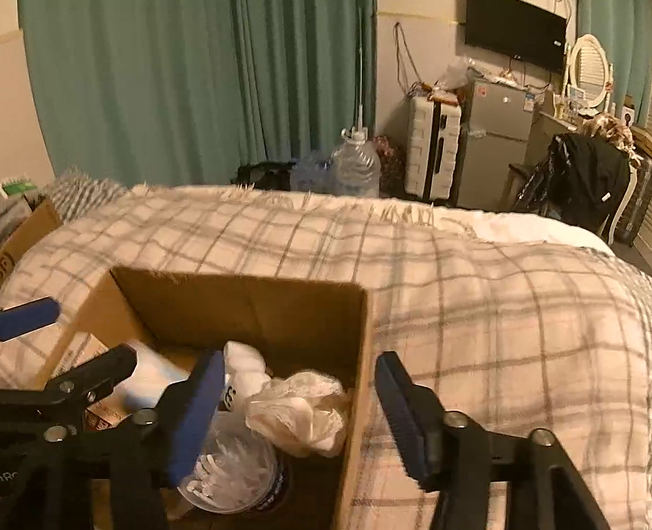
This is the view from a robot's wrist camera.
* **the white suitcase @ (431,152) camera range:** 1.656 m
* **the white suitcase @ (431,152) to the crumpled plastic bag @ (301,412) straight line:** 1.773 m
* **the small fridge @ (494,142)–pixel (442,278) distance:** 1.673 m
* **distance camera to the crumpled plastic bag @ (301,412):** 0.146 m
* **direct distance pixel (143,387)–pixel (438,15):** 2.258 m
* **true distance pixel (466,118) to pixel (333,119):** 0.936 m
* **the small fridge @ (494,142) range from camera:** 1.556 m
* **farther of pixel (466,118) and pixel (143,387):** pixel (466,118)
